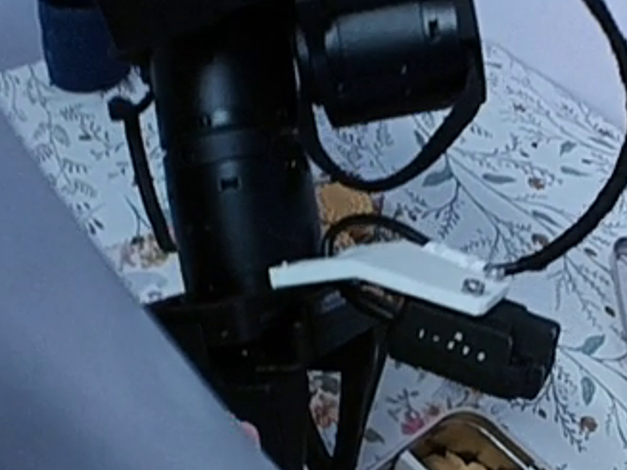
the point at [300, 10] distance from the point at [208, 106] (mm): 46
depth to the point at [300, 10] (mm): 212
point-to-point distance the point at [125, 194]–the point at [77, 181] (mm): 43
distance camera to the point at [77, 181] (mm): 480
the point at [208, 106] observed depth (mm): 225
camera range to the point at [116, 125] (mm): 534
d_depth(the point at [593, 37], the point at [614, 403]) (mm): 257
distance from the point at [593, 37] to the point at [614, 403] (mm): 423
